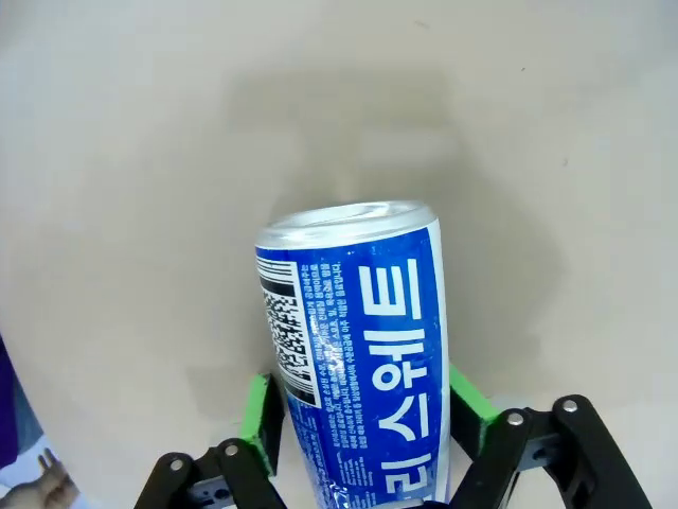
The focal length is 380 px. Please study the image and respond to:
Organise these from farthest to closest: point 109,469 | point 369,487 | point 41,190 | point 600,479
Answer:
point 109,469
point 41,190
point 369,487
point 600,479

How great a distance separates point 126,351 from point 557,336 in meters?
0.19

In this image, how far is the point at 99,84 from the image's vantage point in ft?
0.39

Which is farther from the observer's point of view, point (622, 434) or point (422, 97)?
point (622, 434)

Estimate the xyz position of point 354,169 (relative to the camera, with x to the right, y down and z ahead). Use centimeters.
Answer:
(0.3, -3.6, 12.6)

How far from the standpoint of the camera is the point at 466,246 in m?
0.13

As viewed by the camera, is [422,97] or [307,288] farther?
[422,97]

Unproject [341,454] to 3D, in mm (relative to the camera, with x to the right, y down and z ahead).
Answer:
(-1, 55, 108)

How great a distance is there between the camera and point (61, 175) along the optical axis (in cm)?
13.1

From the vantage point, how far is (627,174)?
118 mm

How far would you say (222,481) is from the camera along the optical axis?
92mm

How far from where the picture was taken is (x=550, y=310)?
0.14m

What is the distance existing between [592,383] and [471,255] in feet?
0.30

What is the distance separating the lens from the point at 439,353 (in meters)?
0.10

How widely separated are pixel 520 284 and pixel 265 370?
10.6 cm

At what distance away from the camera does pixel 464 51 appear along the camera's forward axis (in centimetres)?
11.0

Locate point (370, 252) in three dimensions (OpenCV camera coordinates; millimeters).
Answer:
(6, -5, 93)

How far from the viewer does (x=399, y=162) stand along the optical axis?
0.406 ft

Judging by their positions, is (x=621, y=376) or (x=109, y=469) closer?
(x=621, y=376)

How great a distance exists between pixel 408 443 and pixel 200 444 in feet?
0.37

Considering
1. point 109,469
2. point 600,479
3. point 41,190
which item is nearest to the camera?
point 600,479

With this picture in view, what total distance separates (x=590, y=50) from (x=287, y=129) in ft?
0.39

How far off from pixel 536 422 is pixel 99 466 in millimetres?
237
